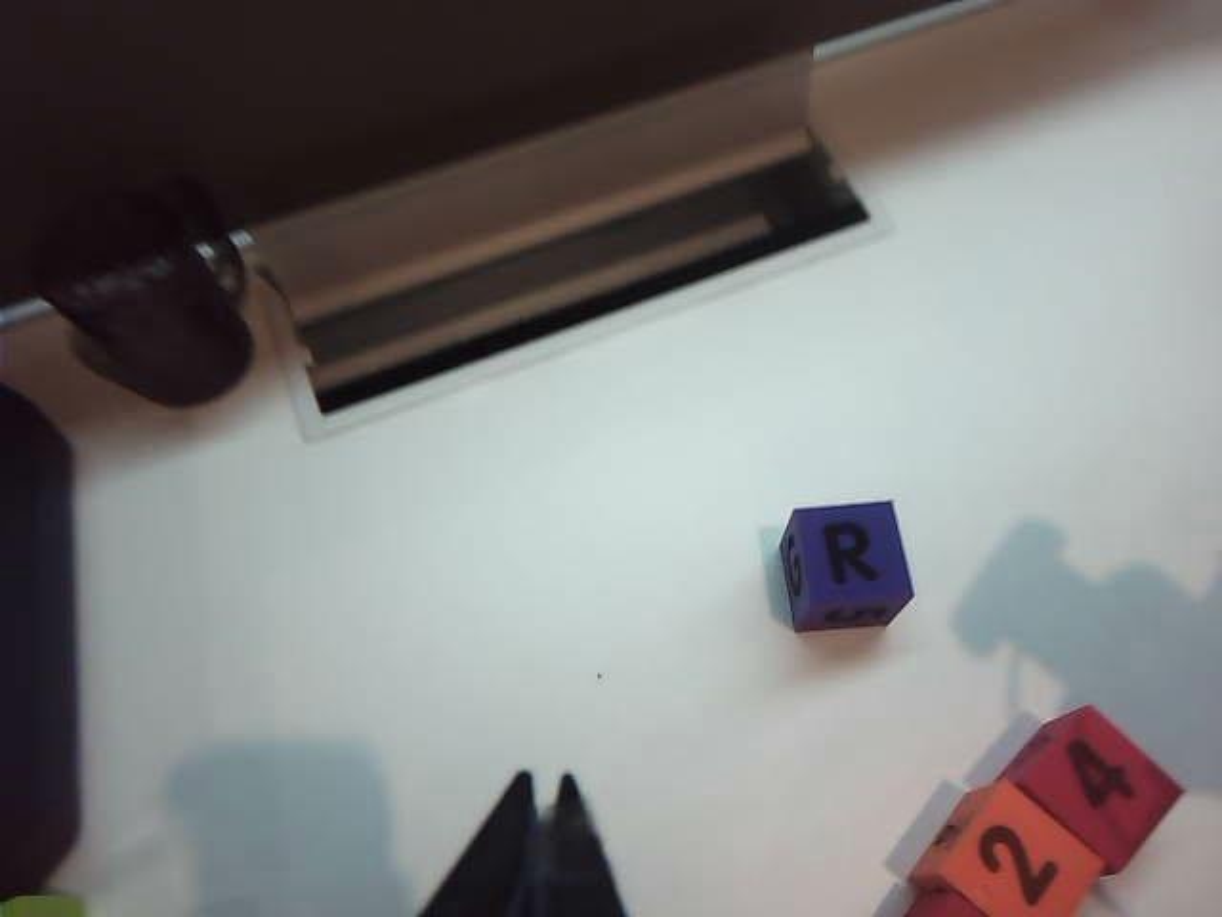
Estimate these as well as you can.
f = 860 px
**Tapping the purple block at [842, 553] on its right side as the camera sees it: will that move the purple block at [842, 553] away from the red block at [1079, 765]?**
Yes.

**Would the purple block at [842, 553] have to shift right in the image to move horizontally toward the red block at [1079, 765]?**
Yes.

**In standard image coordinates, where y grows downward, which of the purple block at [842, 553] or the orange block at [999, 851] has the smaller y value?**
The purple block.

